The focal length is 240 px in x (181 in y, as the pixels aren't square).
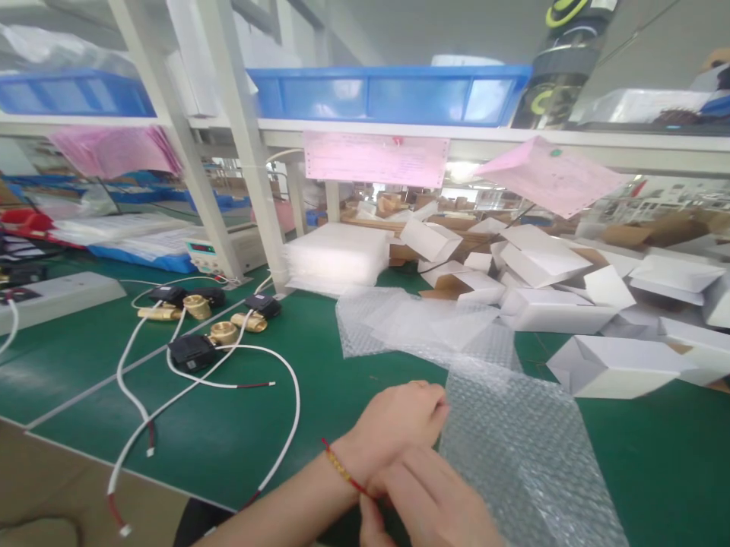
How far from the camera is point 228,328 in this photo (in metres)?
0.44

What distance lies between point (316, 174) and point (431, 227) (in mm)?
398

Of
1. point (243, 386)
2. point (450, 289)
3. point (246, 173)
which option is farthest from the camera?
point (450, 289)

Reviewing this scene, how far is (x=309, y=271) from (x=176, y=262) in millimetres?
422

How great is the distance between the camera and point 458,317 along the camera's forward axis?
1.665ft

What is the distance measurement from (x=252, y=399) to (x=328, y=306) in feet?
0.90

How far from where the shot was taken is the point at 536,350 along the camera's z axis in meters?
0.46

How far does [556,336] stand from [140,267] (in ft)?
3.86

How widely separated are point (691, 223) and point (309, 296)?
3.840 ft

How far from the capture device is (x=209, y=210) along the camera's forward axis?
564mm

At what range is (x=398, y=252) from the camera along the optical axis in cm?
88.1

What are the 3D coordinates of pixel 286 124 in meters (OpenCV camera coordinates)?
(-0.129, -0.332, 0.427)

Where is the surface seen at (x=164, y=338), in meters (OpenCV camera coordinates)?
(-0.409, 0.179, 0.534)

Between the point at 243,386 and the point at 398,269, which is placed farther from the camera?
the point at 398,269

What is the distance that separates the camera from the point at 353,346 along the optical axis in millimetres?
456

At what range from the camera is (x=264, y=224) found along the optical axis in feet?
1.74

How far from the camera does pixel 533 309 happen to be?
0.46 meters

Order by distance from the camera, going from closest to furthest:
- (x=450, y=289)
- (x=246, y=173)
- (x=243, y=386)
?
(x=243, y=386) < (x=246, y=173) < (x=450, y=289)

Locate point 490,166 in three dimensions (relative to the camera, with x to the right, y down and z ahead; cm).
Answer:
(18.3, -20.6, 33.9)

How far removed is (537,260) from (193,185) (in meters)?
0.74

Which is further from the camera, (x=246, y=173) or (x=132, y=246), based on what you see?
(x=132, y=246)

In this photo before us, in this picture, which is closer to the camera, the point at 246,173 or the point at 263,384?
the point at 263,384

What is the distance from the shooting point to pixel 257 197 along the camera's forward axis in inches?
19.26
